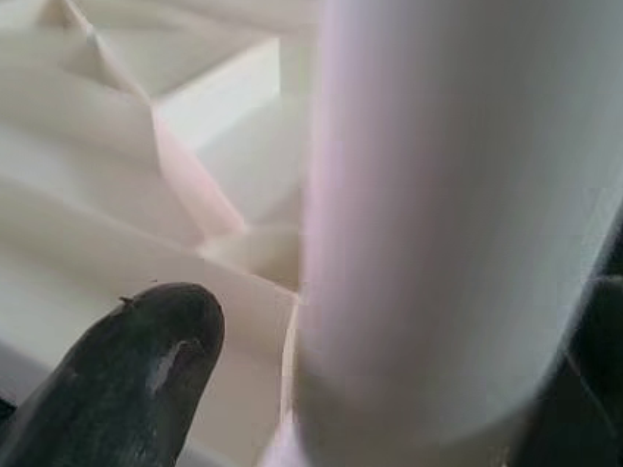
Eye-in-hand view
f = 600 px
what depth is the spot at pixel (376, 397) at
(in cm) 6.7
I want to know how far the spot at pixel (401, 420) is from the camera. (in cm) 6.8
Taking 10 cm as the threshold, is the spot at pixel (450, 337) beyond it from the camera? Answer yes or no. no
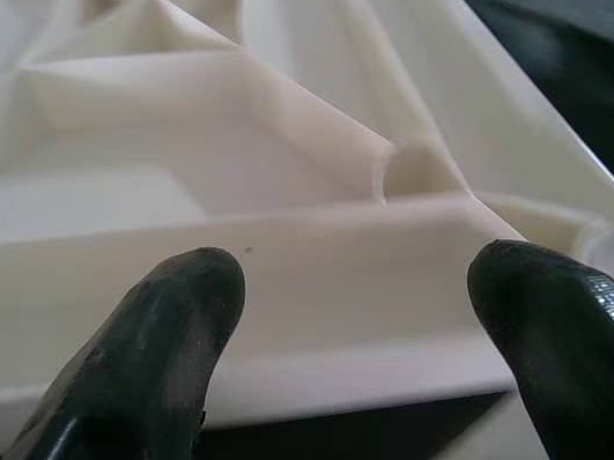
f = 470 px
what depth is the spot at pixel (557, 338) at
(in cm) 6.9
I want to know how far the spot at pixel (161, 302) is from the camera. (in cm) 7.1
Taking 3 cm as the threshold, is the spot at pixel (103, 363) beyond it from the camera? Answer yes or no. yes
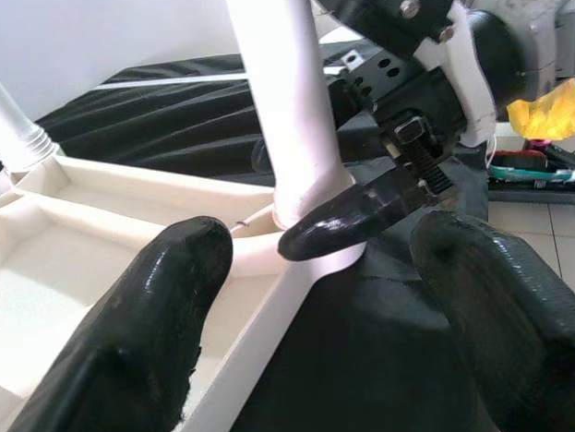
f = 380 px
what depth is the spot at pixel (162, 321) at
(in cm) 6.2
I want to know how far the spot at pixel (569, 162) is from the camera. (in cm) 93.8
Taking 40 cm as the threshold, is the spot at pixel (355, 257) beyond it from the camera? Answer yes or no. no
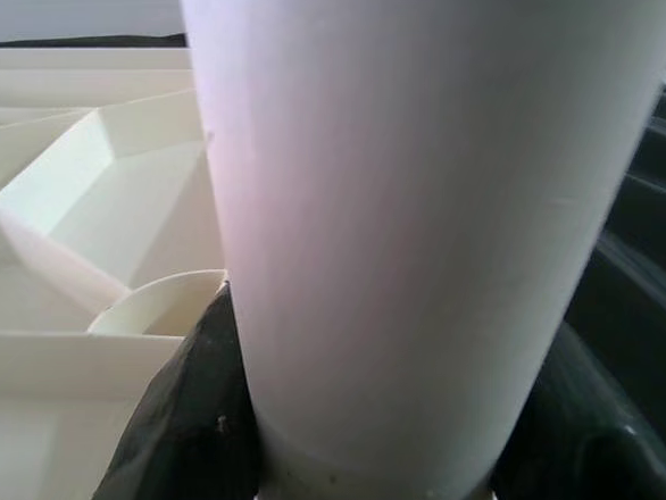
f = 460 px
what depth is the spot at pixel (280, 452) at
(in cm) 6.0
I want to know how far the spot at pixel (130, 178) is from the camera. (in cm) 23.3
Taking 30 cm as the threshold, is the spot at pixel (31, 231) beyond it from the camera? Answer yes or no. no
